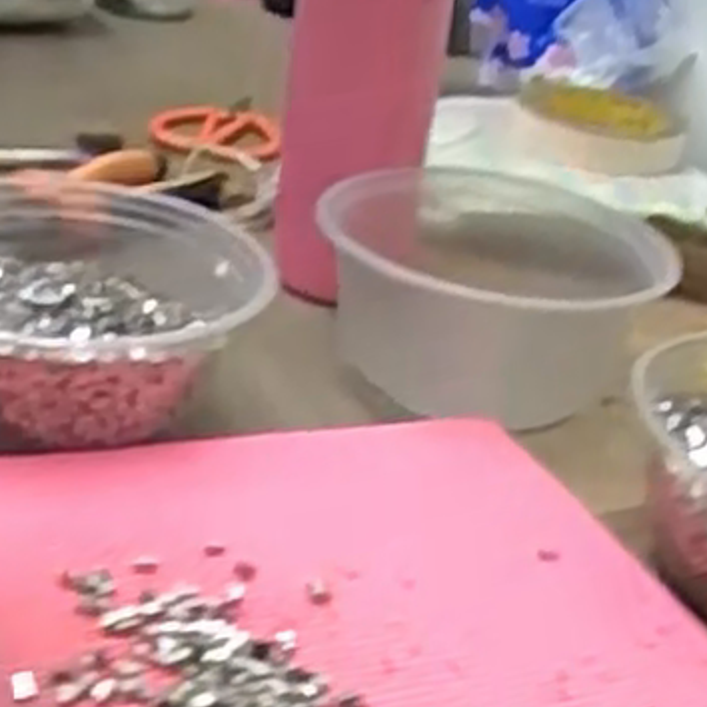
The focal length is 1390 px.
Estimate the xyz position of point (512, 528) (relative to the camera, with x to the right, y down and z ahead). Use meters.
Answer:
(0.050, 0.055, 0.436)

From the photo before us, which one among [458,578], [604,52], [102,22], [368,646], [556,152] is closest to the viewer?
[368,646]

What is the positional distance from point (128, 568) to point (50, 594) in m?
0.023

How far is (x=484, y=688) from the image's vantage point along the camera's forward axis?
366 mm

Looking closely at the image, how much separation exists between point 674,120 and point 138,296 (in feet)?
1.325

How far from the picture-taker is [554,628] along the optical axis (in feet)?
1.285

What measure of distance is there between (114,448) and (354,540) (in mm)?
85

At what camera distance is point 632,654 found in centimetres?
38.7

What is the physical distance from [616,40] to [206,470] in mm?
531

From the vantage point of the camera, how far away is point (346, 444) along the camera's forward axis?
18.91 inches

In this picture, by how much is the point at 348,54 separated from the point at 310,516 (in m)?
0.253

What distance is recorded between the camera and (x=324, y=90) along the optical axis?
0.626 meters

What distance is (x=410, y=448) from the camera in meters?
0.482

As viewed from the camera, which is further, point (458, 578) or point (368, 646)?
point (458, 578)

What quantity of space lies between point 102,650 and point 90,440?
0.346 ft

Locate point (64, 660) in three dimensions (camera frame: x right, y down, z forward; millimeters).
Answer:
(-72, 77, 344)

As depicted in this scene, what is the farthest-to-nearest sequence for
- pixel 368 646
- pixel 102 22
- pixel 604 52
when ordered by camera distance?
1. pixel 102 22
2. pixel 604 52
3. pixel 368 646

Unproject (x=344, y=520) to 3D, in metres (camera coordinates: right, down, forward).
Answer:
(-0.003, 0.052, 0.429)

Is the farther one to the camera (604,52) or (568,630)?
(604,52)

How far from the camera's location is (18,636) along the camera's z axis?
0.353 meters

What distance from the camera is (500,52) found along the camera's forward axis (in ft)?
3.065

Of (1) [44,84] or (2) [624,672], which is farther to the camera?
(1) [44,84]

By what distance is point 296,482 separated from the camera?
1.469 feet
